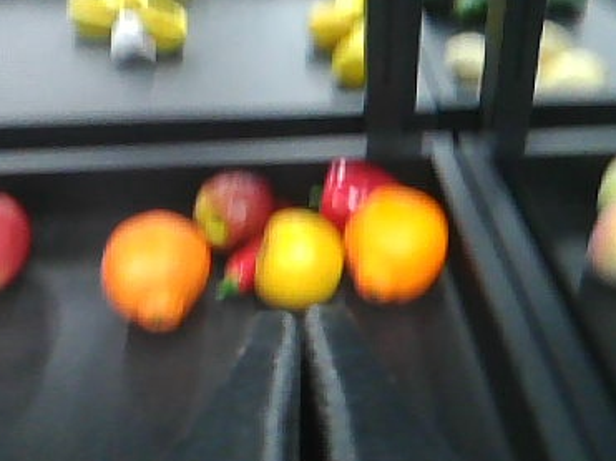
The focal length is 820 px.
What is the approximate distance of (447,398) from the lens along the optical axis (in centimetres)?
66.6

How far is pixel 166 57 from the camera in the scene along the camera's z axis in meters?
1.244

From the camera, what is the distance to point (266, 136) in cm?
95.2

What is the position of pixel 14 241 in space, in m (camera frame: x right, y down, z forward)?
(-0.271, 0.010, 0.762)

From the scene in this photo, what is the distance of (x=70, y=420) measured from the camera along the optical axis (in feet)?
2.161

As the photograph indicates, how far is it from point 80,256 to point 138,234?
0.142 metres

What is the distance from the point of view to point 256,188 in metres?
0.808

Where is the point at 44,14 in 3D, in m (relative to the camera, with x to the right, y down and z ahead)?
(-0.462, -0.380, 1.413)

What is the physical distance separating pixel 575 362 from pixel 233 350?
0.278m

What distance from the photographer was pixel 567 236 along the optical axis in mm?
841

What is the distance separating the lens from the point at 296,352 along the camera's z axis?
0.109 metres

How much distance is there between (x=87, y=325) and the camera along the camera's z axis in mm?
746

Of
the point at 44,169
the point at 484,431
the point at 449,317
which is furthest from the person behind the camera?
the point at 44,169

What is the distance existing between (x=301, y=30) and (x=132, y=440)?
2.765ft

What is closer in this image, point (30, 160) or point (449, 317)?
point (449, 317)

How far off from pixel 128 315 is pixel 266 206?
167mm

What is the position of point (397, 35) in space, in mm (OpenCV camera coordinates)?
(90, -196, 811)

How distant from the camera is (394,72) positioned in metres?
0.832

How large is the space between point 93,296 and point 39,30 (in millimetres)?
730

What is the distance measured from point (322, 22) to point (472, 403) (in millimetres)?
735

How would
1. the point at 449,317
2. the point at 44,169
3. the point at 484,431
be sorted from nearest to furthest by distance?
1. the point at 484,431
2. the point at 449,317
3. the point at 44,169

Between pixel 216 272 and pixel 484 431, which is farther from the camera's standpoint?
pixel 216 272
